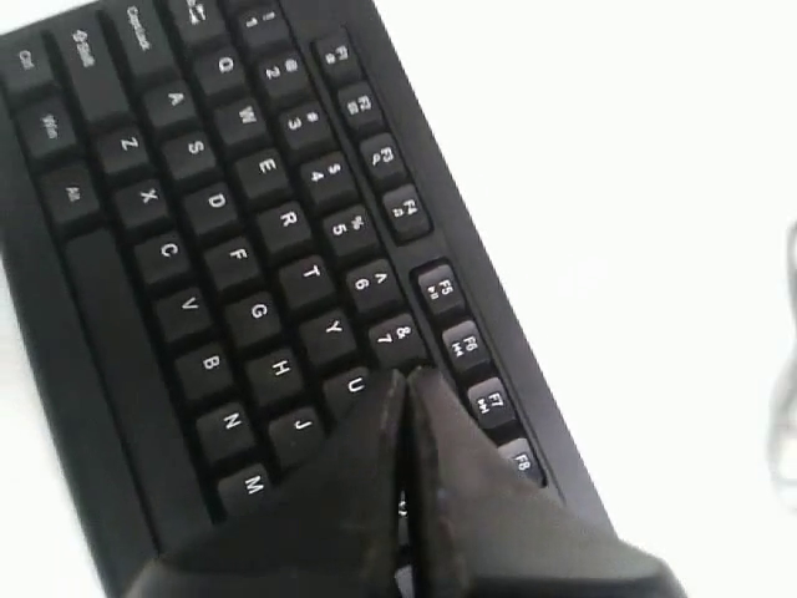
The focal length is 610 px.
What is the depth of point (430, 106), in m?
0.23
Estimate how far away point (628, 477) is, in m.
0.21
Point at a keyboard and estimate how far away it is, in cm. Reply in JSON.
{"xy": [224, 248], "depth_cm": 19.1}
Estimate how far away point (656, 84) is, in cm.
23.1
